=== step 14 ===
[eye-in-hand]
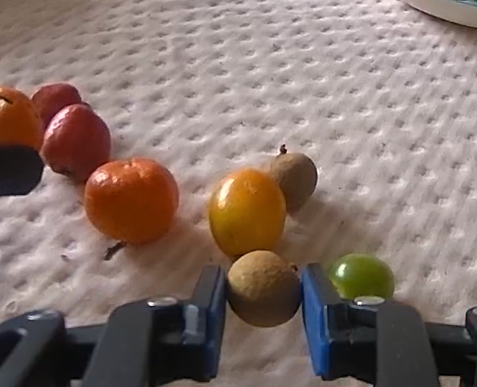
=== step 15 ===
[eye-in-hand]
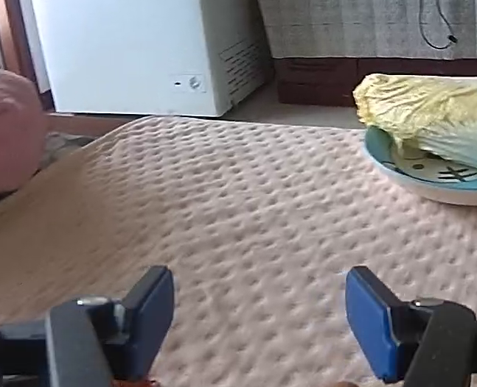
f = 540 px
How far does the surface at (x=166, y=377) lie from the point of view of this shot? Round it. 31 cm
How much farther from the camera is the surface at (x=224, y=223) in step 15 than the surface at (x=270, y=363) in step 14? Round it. 26 cm
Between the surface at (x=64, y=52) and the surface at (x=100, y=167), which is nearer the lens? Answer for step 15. the surface at (x=100, y=167)
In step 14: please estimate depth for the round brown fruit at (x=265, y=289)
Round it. 14 cm
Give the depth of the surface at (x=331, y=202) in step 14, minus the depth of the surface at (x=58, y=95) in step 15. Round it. -201 cm
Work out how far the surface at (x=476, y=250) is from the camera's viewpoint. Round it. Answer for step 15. 37 cm
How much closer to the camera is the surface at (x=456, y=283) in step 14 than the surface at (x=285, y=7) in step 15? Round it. 166 cm
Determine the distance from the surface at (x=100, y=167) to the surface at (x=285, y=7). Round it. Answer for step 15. 147 cm
